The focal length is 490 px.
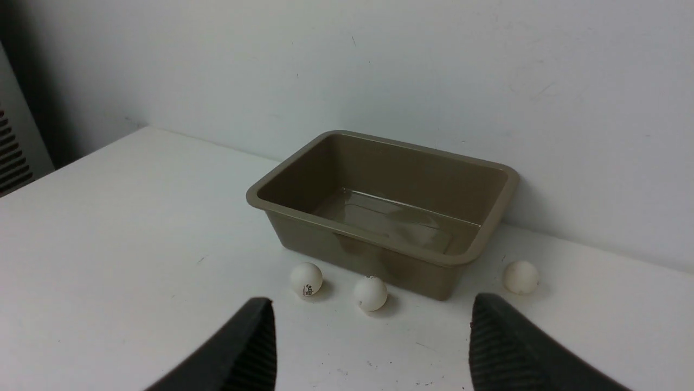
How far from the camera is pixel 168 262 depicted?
65.7 cm

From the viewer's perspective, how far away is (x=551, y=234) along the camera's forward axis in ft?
2.269

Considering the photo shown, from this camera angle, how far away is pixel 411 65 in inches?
26.28

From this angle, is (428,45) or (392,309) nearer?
(392,309)

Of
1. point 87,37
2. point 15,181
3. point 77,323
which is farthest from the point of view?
point 15,181

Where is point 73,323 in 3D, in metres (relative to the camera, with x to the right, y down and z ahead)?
(-0.326, 0.137, 0.568)

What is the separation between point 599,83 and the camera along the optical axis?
0.563 meters

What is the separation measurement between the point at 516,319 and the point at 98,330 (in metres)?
0.573

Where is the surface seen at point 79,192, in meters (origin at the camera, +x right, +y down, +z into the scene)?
(-0.458, -0.020, 0.816)

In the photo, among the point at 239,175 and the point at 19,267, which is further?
the point at 239,175

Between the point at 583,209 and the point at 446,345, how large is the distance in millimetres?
276

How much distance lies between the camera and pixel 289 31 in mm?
734

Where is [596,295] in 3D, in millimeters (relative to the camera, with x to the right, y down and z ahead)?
(285, 108, 589)

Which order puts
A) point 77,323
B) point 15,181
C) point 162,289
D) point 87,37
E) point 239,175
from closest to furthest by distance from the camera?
point 77,323 → point 162,289 → point 239,175 → point 87,37 → point 15,181

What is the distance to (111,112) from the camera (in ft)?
3.516

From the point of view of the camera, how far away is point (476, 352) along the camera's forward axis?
4.45 inches

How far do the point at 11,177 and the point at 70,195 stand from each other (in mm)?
349

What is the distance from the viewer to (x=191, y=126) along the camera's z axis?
96.4cm

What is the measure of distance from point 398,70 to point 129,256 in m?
0.446

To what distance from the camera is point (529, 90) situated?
60.6cm

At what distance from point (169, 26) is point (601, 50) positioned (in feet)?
2.227

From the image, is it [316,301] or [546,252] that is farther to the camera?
[546,252]

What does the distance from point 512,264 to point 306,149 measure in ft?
1.098
